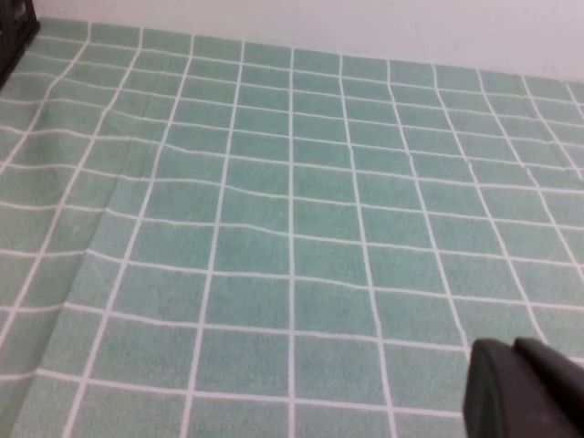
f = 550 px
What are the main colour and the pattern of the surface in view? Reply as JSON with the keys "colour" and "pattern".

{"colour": "green", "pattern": "grid of pale lines"}

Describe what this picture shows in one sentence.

A green surface marked with a grid of pale lines stretches away towards a pale background, with a dark object poking in at the lower right corner and another dark shape at the upper left.

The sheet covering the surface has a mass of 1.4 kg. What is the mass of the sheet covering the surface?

1.4 kg

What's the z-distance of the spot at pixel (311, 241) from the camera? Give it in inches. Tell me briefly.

Somewhere near 12.0 inches.

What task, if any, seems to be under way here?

No clear task is visible

